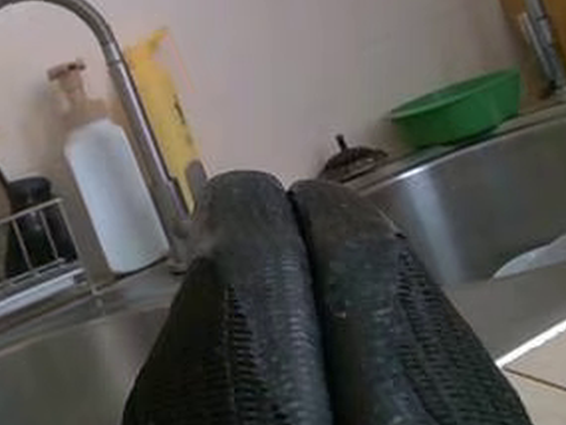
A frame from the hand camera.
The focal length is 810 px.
Operator: Say the depth of pixel <533, 181>. Round it. Say it as you would aloud.
Robot: seventy-two centimetres
Operator: What's the range from the camera to pixel <300, 161>? Round it. Say it as you would aloud.
Robot: seventy-nine centimetres
Operator: nearer the camera? pixel <239, 322> or pixel <225, 116>
Robot: pixel <239, 322>
Operator: Now determine: pixel <396, 124> or pixel <106, 263>, which is farther from the camera?
Robot: pixel <396, 124>
Operator: How far is pixel <396, 8> from me, looking through this camera? Round it. Say it as you would aloud.
Robot: eighty-three centimetres
Operator: What's the 3D distance pixel <396, 124> to pixel <106, 263>? Round it. Say it as you would aloud.
Robot: thirty-one centimetres
